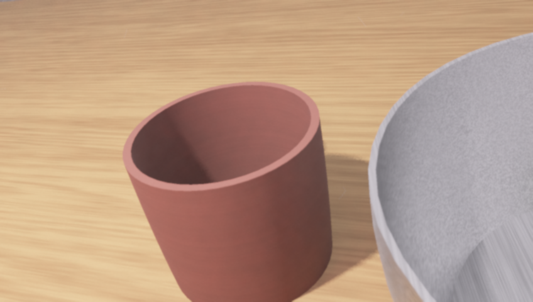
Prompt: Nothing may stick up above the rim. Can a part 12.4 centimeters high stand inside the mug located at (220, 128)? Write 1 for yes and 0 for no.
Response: 0

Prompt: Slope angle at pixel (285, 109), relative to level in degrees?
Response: 89

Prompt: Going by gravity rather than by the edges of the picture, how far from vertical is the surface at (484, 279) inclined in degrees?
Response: 90

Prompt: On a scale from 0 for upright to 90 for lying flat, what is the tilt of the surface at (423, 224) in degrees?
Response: 23

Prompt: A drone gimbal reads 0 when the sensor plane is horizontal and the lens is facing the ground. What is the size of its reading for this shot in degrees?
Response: 57

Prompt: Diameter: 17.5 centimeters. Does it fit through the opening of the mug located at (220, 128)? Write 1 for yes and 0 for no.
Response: 0

